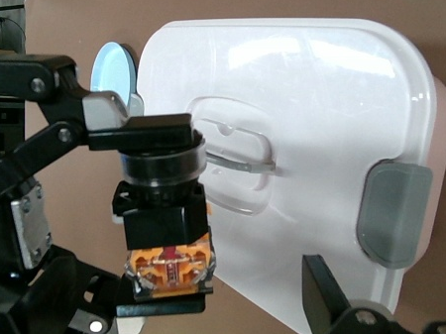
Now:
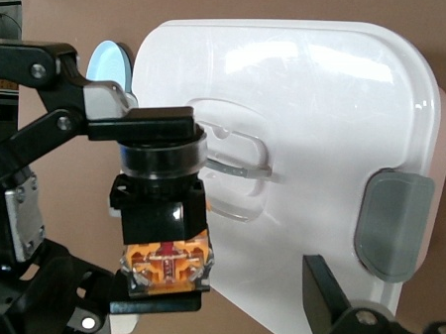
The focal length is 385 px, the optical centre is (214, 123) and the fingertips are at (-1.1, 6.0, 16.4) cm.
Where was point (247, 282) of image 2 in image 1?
[254, 277]
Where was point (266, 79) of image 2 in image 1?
[267, 77]
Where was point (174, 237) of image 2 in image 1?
[177, 242]
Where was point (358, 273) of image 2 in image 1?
[360, 261]
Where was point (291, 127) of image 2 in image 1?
[293, 122]
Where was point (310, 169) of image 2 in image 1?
[313, 162]
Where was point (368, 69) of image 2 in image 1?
[366, 63]
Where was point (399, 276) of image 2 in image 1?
[401, 262]
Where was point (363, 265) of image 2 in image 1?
[365, 252]
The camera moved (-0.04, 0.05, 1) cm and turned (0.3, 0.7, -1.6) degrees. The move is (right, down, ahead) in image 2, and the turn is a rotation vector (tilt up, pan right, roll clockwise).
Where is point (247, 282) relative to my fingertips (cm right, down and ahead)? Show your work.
In image 1: (254, 277)
Lens distortion: small
Corrected for the turn = (254, 277) rotated by (-0.3, -0.7, 1.6) degrees = (245, 280)
Disparity in x = 245 − 247 = -2 px, too small to triangulate
Depth by eye ≈ 32.5 cm
Right of the camera ≈ 2.8 cm
Down from the camera ≈ 13.6 cm
From the fingertips = (right, down, depth) − fingertips = (2.8, 13.6, 32.5) − (-1.1, 6.0, 16.4) = (3.9, 7.6, 16.1) cm
Between the fingers? no
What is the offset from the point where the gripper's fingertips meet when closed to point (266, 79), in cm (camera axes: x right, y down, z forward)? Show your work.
In image 1: (267, 77)
Lens distortion: small
Corrected for the turn = (267, 77) rotated by (-0.3, -0.7, 1.6) degrees = (263, 81)
Disparity in x = 263 − 266 = -3 px, too small to triangulate
Depth by eye ≈ 31.2 cm
Right of the camera = (x − centre x) × depth / focal length = (266 − 214) × 31.2 / 385 = 4.2 cm
Down from the camera = (y − centre y) × depth / focal length = (79 − 123) × 31.2 / 385 = -3.6 cm
From the fingertips = (right, down, depth) − fingertips = (4.2, -3.6, 31.2) − (-1.1, 6.0, 16.4) = (5.3, -9.6, 14.8) cm
Between the fingers? no
